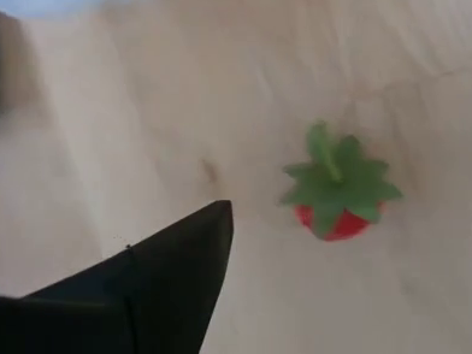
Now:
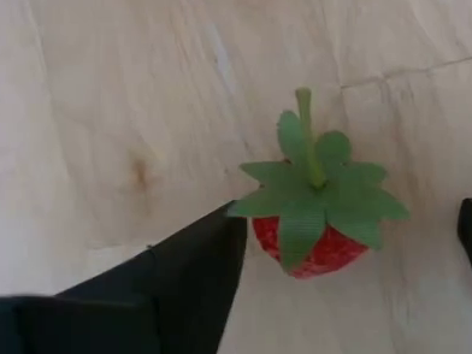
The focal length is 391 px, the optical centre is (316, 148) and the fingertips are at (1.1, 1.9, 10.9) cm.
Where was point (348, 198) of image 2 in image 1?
[359, 188]
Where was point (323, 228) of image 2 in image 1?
[342, 212]
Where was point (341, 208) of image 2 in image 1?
[355, 197]
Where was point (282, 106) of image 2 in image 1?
[310, 116]
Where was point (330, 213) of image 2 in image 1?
[347, 201]
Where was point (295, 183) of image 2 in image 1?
[321, 181]
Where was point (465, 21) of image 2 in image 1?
[443, 46]
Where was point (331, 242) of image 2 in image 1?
[348, 221]
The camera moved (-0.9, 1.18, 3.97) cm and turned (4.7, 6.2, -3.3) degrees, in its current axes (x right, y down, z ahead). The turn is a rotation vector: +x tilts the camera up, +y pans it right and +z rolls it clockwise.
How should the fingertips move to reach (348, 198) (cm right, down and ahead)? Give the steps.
Match in image 1: (359, 188)
Lens distortion: small
With the camera's turn undone = (359, 188) rotated by (-4.7, -6.2, 3.3) degrees = (313, 222)
Shift in x = 313 - 348 = -35 px
Pixels from centre = 313 - 316 = -3 px
Depth = (focal length * move right - pixels from centre * move ahead) / shift = (391 * (-0.9) - (-3) * 3.97) / (-35) = (-351.9 - (-11.91)) / (-35) = -339.99 / (-35) = 9.7 cm
Right of the camera = (x - centre x) * depth / focal length = (348 - 316) * 9.7 / 391 = 0.8 cm
Down from the camera = (y - centre y) * depth / focal length = (198 - 148) * 9.7 / 391 = 1.2 cm
Offset = (right, down, depth) - fingertips = (0.8, 1.2, 9.7) - (1.1, 1.9, 10.9) = (-0.3, -0.7, -1.2) cm
Is that point where the fingertips would close? yes
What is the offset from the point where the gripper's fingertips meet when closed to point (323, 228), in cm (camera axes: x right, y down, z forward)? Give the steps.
Match in image 1: (342, 212)
Lens distortion: small
With the camera's turn undone = (342, 212) rotated by (-4.7, -6.2, 3.3) degrees = (295, 246)
Shift in x = 295 - 323 = -28 px
Pixels from centre = 295 - 316 = -21 px
Depth = (focal length * move right - pixels from centre * move ahead) / shift = (391 * (-0.9) - (-21) * 3.97) / (-28) = (-351.9 - (-83.37)) / (-28) = -268.53 / (-28) = 9.6 cm
Right of the camera = (x - centre x) * depth / focal length = (323 - 316) * 9.6 / 391 = 0.2 cm
Down from the camera = (y - centre y) * depth / focal length = (228 - 148) * 9.6 / 391 = 2.0 cm
Offset = (right, down, depth) - fingertips = (0.2, 2.0, 9.6) - (1.1, 1.9, 10.9) = (-0.9, 0.1, -1.3) cm
Is that point where the fingertips would close? yes
